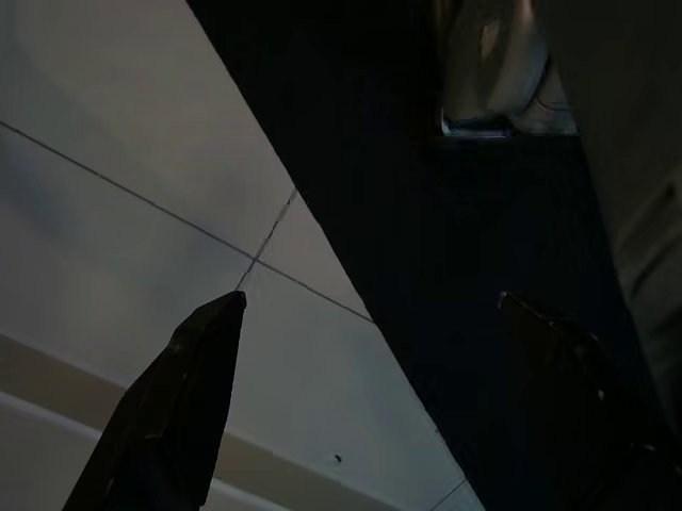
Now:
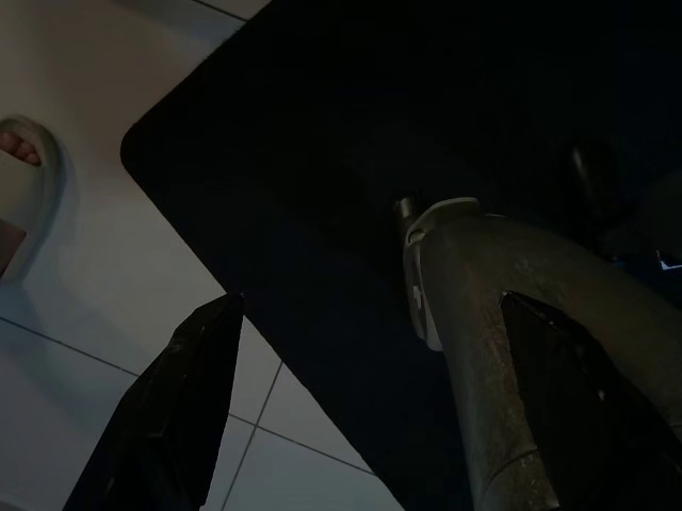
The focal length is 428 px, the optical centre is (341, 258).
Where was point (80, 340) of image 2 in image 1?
[46, 130]
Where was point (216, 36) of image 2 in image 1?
out of view
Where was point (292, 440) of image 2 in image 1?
[293, 279]
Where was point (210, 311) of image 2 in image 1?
on the gripper
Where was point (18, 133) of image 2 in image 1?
out of view
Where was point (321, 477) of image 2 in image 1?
[317, 320]
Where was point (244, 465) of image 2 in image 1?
hidden
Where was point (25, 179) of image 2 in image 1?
out of view
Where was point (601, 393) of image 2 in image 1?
on the gripper
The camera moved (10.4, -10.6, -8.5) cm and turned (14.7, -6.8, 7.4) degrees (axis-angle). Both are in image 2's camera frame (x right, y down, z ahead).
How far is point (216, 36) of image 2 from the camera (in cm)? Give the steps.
Match in image 1: out of view, so can't triangulate
Depth by eye ≈ 59.4 cm
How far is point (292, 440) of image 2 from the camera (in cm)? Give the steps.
Match in image 1: (293, 279)
Lens distortion: small
With the camera's turn undone = (293, 279) rotated by (-14.7, 6.8, -7.4) degrees = (354, 395)
Disparity in x = 354 - 292 = 62 px
Pixels from centre = 354 - 341 = 13 px
Depth = (focal length · move right - pixels from centre · move ahead) / disparity = (428 · 10.4 - 13 · (-8.5)) / 62 = (4451.2 - (-110.5)) / 62 = 4561.7 / 62 = 73.6 cm
